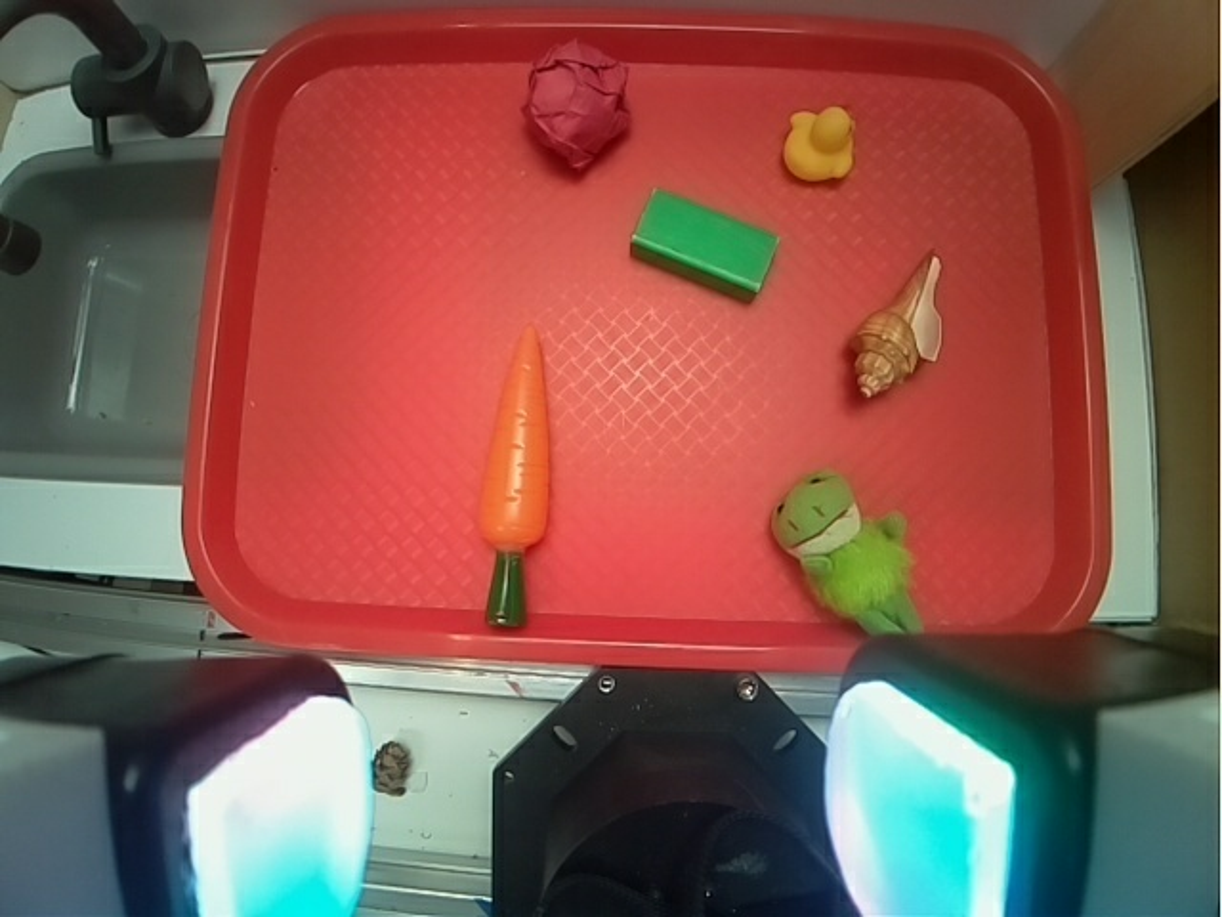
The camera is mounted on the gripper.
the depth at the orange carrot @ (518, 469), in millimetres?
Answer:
274 millimetres.
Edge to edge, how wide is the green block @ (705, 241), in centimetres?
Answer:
3.2 centimetres.
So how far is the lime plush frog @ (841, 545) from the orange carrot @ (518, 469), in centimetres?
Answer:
13.7 centimetres.
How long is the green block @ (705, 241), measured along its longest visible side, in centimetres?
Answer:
6.2 centimetres.
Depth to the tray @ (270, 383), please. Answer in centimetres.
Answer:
30.1 centimetres.
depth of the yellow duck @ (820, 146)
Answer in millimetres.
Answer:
280 millimetres.
